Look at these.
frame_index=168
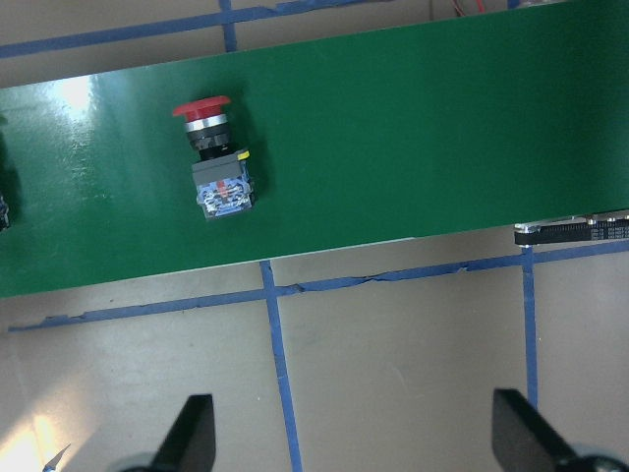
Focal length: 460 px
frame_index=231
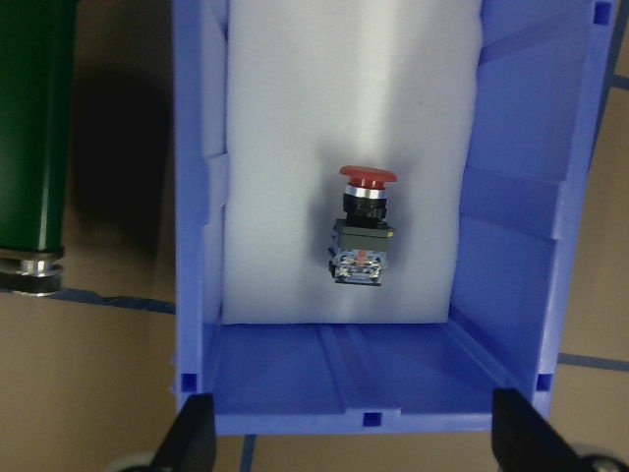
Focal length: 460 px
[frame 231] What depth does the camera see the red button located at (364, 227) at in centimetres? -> 29.8 cm.
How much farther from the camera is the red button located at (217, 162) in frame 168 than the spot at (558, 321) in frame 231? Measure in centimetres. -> 6.9 cm.
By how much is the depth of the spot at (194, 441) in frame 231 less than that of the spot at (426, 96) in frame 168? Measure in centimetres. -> 20.1 cm.
